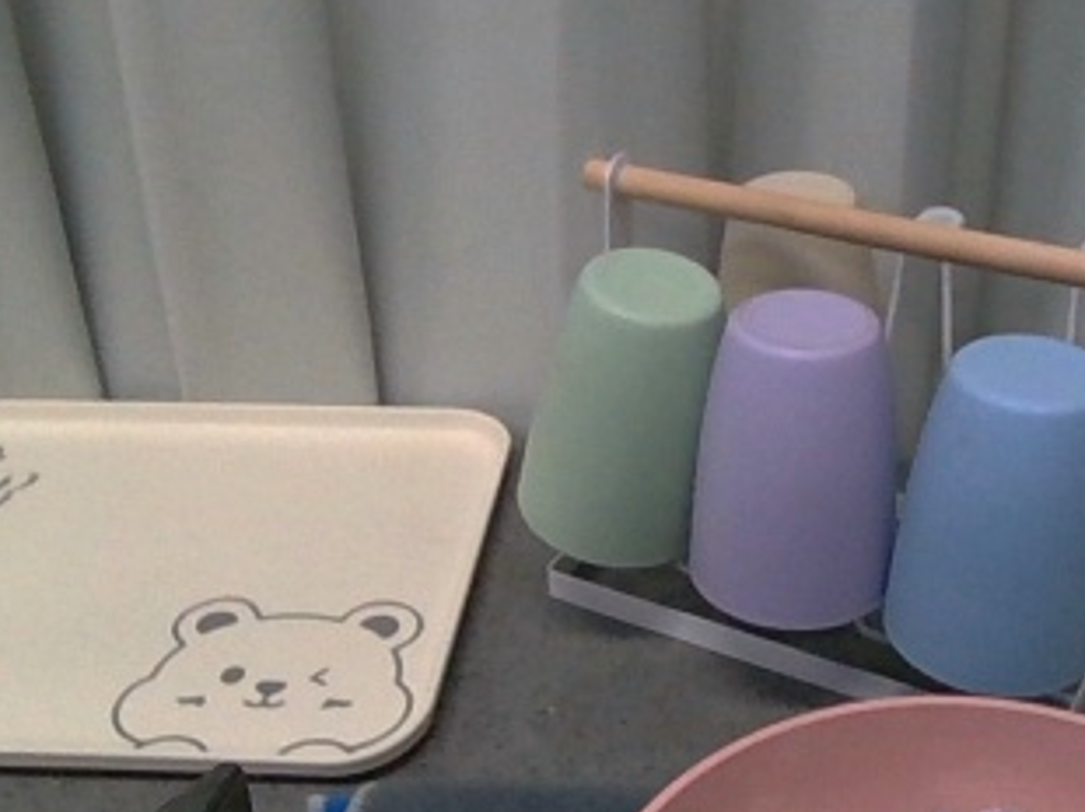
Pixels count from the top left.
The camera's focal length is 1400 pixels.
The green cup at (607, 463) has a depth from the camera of 52.0 centimetres.
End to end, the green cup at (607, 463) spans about 12.1 centimetres.
